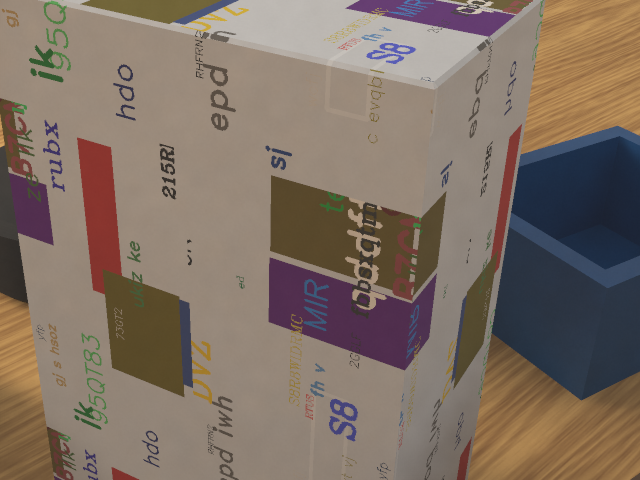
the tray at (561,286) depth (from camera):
317 millimeters.
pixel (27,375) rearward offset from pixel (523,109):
110 millimeters.
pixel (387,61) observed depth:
164 millimeters.
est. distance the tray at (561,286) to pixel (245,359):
148 millimeters.
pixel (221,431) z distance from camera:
222 millimeters.
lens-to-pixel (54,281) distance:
227 millimeters.
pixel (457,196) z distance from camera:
185 millimeters.
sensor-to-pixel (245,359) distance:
207 millimeters.
